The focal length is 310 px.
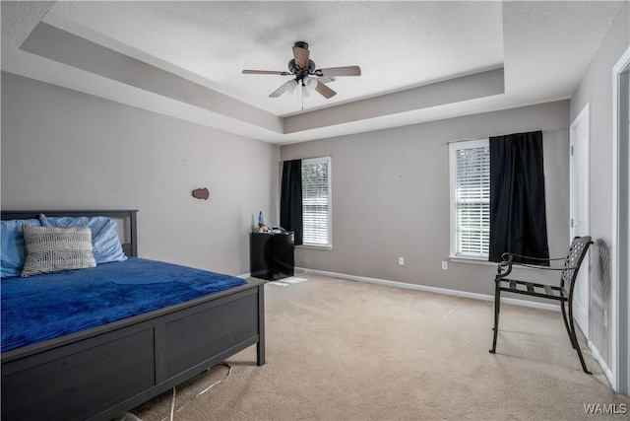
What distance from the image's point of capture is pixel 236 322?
2.23m

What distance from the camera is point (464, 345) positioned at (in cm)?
270

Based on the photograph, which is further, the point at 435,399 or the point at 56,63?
the point at 56,63

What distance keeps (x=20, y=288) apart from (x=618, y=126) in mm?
3986

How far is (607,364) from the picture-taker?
216 cm

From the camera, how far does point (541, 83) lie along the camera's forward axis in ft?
9.98

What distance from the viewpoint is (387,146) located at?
4730 millimetres

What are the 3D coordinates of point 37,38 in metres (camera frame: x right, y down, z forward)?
(-2.20, -1.36, 2.48)

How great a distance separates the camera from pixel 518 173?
3701mm

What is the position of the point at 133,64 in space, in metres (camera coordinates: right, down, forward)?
(-1.80, -1.44, 3.09)

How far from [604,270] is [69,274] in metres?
4.04

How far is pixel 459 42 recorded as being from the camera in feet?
9.17

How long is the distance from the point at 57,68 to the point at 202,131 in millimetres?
1867

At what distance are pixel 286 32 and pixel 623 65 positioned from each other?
91.1 inches

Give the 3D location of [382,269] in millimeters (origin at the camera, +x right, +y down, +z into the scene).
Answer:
(1040, 911, 4816)

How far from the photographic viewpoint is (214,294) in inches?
82.4

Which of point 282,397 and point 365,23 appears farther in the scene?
point 365,23

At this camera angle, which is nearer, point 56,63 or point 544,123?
point 56,63

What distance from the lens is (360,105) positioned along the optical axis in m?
4.30

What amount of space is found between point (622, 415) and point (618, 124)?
1.73m

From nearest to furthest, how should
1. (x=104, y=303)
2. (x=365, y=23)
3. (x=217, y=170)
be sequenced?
(x=104, y=303) < (x=365, y=23) < (x=217, y=170)

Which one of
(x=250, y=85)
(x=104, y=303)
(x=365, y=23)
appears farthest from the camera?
(x=250, y=85)

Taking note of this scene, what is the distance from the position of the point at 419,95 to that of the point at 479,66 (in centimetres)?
70
